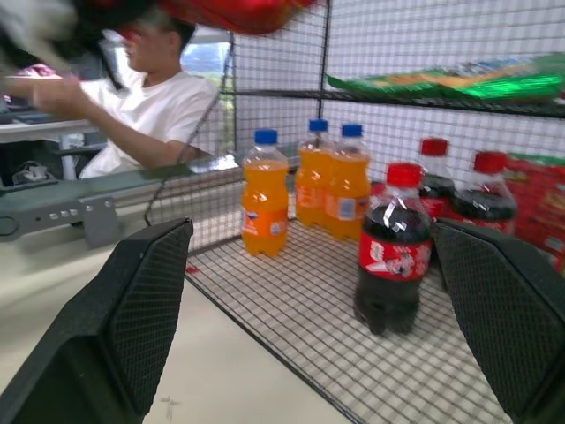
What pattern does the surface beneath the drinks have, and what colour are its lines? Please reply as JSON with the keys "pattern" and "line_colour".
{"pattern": "grid mesh", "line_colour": "black"}
What's the distance from my viewpoint to the spot at <346, 283>?
about 415 millimetres
Range to the spot at <318, 391>?
about 271 millimetres
Can you tell me which is farther away, the point at <80, 198> or the spot at <547, 394>?
the point at <80, 198>
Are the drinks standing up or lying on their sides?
Standing upright
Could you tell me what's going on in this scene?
Bottles of orange drink and dark cola stand on a wire mesh shelf, with two black textured gripper fingers reaching in from the bottom corners. Colourful packages sit around the shelf, including a green one higher up on the right. In the background on the left, a person in a white T-shirt is partly visible.
